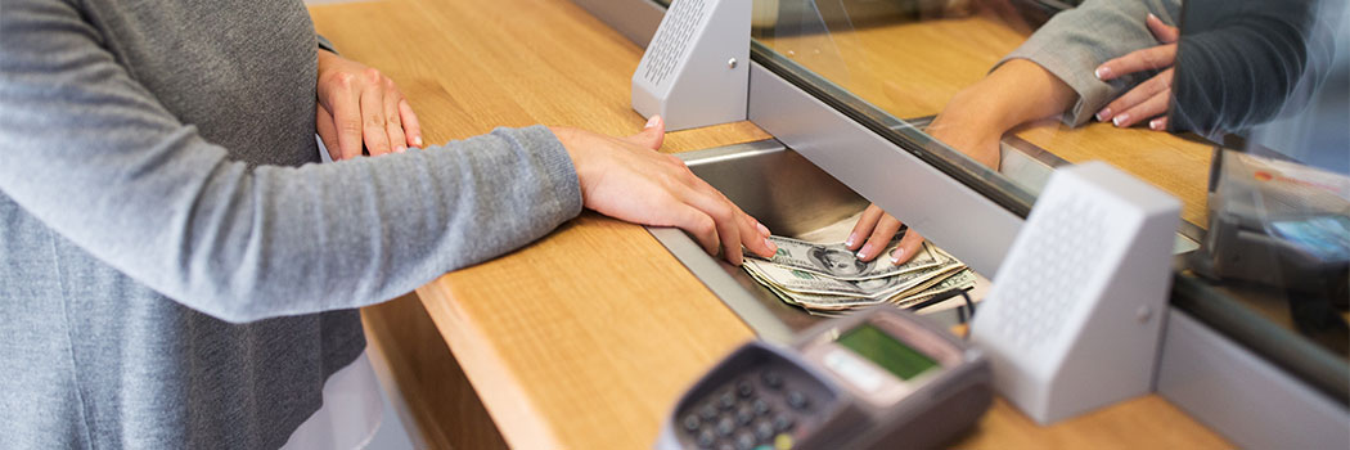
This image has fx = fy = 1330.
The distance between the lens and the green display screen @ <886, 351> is 71.4 centimetres.
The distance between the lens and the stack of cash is 101.7 centimetres.
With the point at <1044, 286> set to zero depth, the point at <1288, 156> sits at 10.9 centimetres.
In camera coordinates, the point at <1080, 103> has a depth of 96.9 centimetres.
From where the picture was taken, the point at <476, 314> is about 82.0 centimetres away.
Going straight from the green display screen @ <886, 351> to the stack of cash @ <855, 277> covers 30.5 centimetres.
